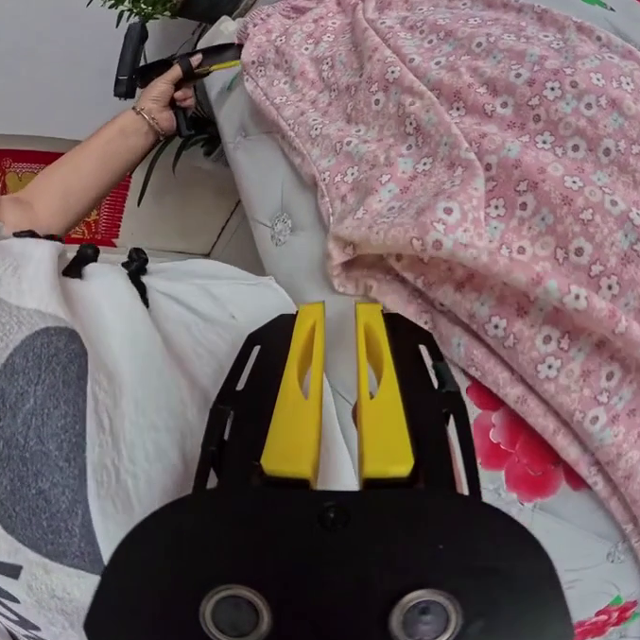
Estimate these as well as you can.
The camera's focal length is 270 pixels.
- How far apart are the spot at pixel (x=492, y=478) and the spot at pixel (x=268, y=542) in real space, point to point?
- 13.7 centimetres
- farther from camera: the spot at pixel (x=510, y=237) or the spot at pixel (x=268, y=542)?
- The spot at pixel (x=510, y=237) is the farther one.
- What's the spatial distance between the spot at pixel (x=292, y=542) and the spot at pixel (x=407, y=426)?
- I'd say 4.2 centimetres.
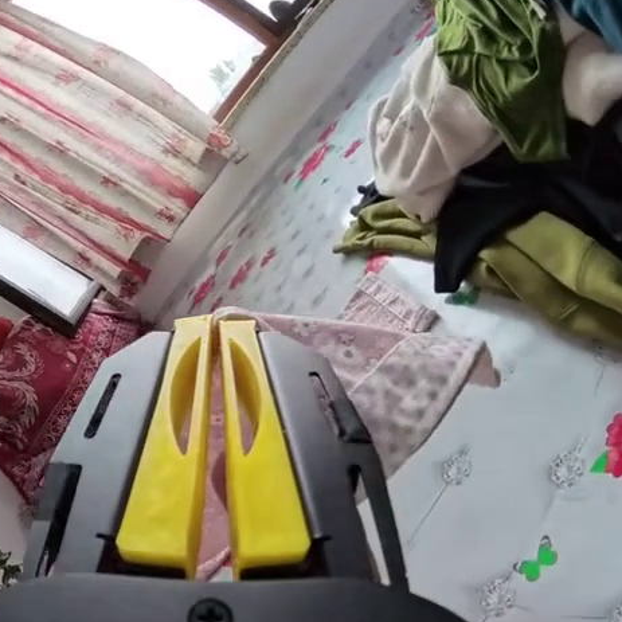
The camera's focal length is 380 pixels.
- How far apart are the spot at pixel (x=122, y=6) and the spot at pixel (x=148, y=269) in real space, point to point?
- 140.1 centimetres
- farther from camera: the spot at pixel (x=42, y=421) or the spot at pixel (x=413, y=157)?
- The spot at pixel (x=42, y=421) is the farther one.
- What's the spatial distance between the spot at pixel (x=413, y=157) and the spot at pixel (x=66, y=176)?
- I'd say 172.4 centimetres.
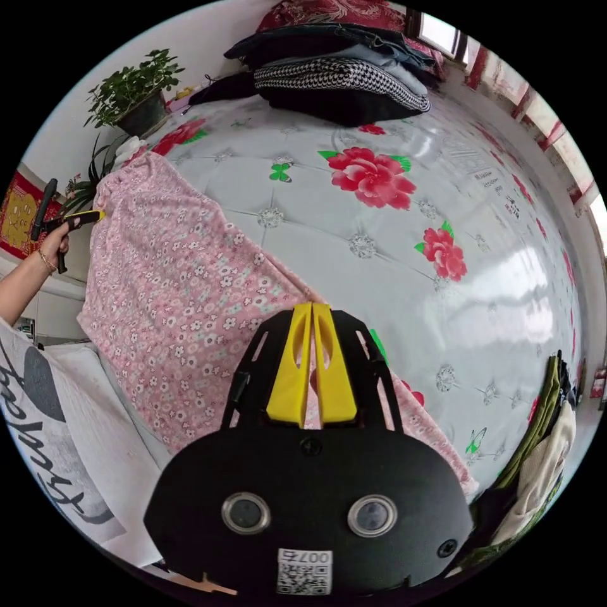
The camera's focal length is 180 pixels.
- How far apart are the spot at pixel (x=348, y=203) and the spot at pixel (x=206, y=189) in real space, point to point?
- 21.2 centimetres
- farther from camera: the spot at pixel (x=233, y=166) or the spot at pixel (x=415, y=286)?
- The spot at pixel (x=233, y=166) is the farther one.
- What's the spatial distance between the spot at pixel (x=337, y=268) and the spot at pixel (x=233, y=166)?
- I'd say 24.0 centimetres.
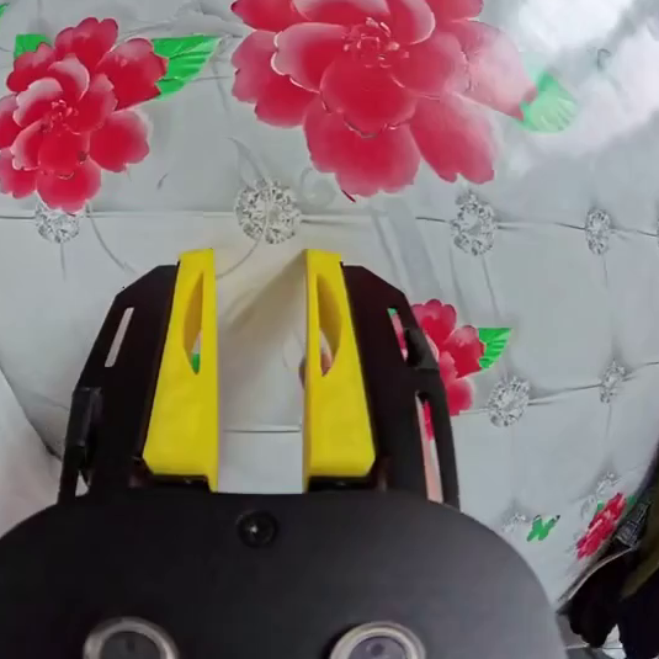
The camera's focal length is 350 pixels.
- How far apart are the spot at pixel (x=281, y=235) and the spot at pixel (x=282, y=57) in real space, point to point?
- 10.2 centimetres
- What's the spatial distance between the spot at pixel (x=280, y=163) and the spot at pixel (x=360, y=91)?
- I'd say 6.3 centimetres.
